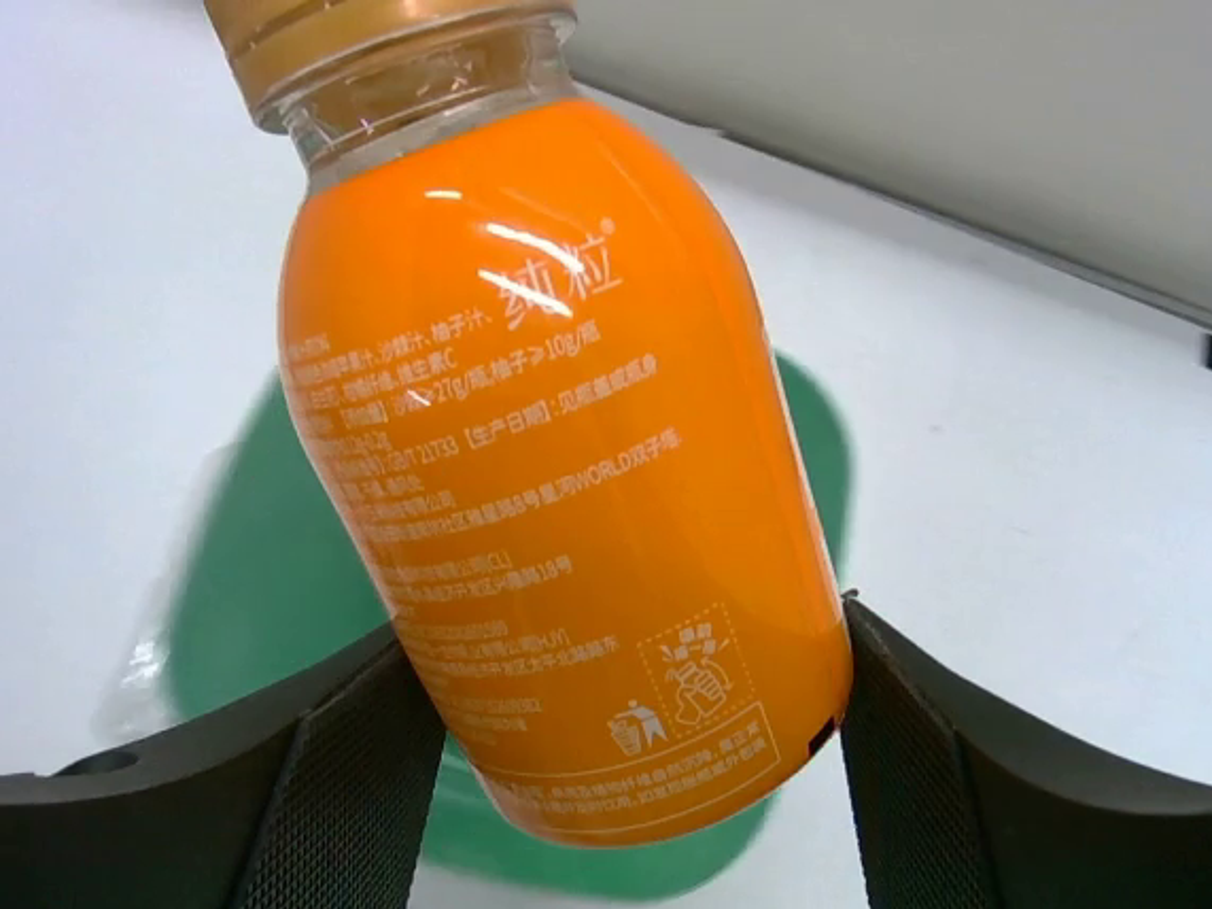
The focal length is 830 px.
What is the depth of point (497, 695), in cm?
10.8
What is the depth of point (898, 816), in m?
0.10
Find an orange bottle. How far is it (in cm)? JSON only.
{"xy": [535, 398], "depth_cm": 9.2}
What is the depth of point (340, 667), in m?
0.11
